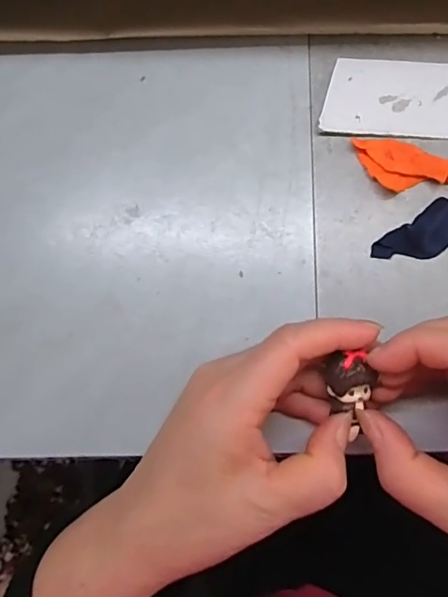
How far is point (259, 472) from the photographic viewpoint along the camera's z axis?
0.228 m

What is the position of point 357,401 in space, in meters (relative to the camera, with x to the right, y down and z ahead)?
(0.065, 0.047, 0.241)

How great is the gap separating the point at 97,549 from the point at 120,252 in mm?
144

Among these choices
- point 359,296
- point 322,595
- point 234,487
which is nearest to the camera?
point 234,487

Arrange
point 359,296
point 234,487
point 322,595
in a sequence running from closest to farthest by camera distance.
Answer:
point 234,487, point 359,296, point 322,595

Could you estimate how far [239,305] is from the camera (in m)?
0.291

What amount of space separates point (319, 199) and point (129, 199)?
118 mm

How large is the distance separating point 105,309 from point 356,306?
145 mm

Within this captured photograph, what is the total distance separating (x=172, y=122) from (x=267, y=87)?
0.221 ft

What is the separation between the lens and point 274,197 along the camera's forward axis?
292 millimetres

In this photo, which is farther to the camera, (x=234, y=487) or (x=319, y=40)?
(x=319, y=40)

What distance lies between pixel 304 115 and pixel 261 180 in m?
0.053

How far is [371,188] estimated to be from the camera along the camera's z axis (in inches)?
11.17

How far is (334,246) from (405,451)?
0.379 feet

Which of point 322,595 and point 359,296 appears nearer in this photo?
point 359,296

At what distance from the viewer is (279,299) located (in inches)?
11.33

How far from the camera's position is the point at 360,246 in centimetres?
28.3

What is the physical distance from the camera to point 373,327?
0.758 feet

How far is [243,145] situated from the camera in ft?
0.981

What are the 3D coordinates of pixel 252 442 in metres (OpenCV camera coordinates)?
(0.014, 0.058, 0.226)

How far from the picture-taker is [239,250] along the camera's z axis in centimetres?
29.4

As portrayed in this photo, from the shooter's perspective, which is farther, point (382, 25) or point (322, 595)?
point (322, 595)

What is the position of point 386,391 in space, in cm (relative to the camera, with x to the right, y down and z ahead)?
(8.2, 4.4, 24.8)
